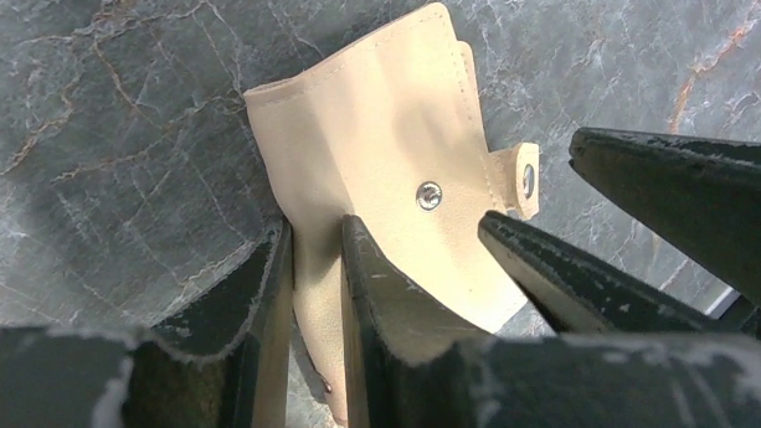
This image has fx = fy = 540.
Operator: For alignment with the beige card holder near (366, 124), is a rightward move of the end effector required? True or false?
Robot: true
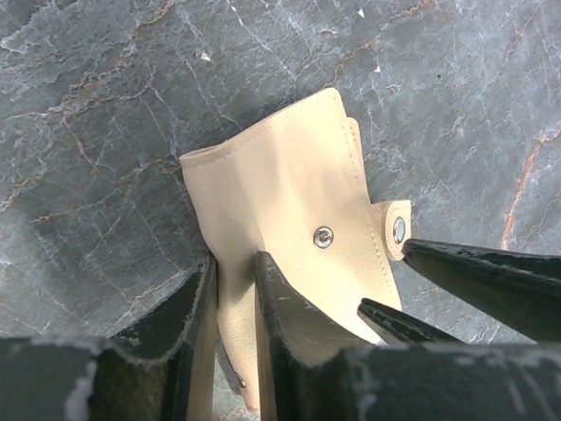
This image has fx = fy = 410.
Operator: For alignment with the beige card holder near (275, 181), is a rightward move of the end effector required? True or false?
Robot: true
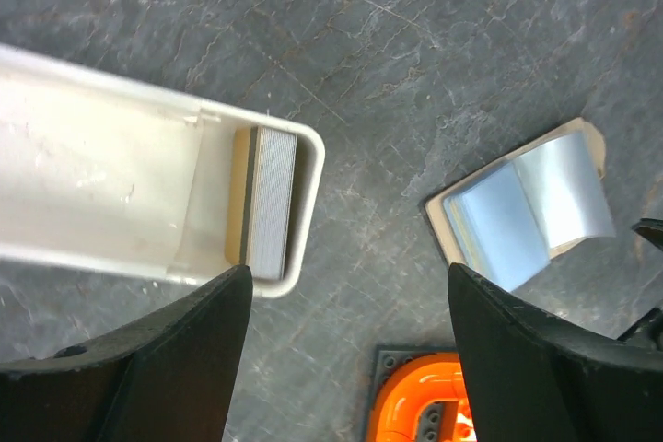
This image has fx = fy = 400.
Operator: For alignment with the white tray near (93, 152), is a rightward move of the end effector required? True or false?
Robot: false
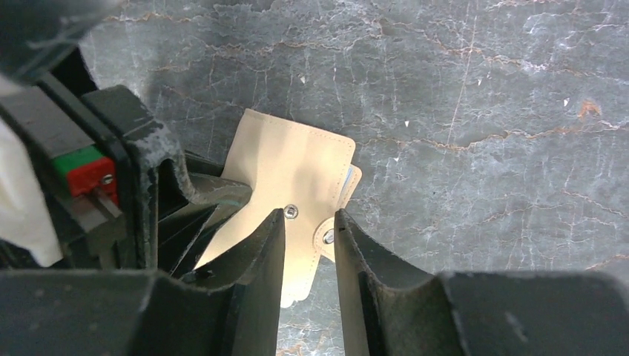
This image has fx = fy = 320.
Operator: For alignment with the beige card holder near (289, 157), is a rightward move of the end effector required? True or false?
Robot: false
